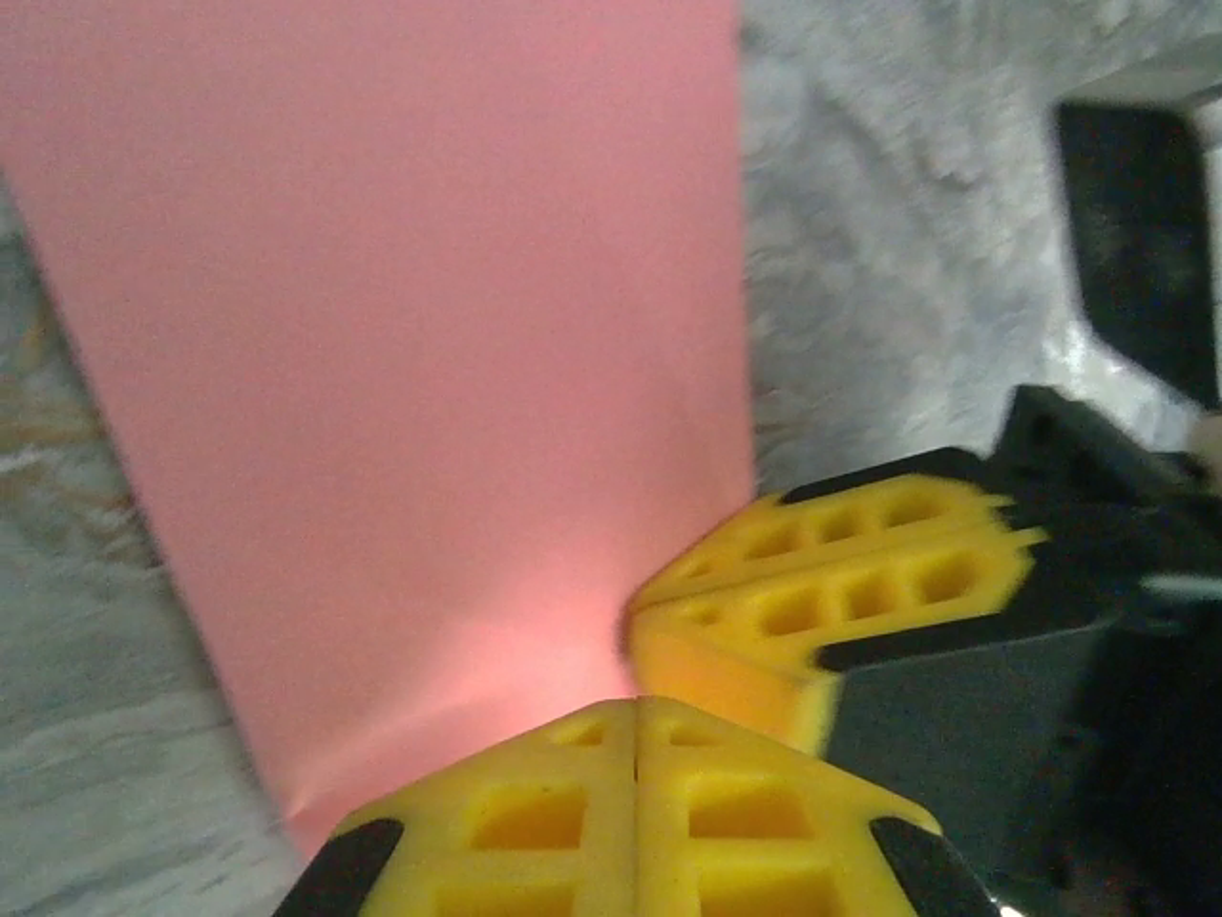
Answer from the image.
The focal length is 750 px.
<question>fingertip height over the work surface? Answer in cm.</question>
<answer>about 2.9 centimeters</answer>
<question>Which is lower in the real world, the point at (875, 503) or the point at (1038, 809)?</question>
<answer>the point at (875, 503)</answer>
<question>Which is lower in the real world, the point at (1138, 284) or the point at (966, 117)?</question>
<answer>the point at (966, 117)</answer>
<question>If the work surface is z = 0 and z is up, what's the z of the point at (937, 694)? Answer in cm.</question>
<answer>about 5.2 centimeters</answer>
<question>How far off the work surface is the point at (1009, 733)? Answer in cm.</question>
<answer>about 6.0 centimeters</answer>
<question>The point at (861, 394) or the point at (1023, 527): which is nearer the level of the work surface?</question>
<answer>the point at (861, 394)</answer>
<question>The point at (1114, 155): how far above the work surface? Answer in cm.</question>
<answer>about 5.1 centimeters</answer>
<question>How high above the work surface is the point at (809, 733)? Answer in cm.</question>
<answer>about 4.0 centimeters</answer>
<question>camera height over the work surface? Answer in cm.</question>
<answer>about 8.1 centimeters</answer>
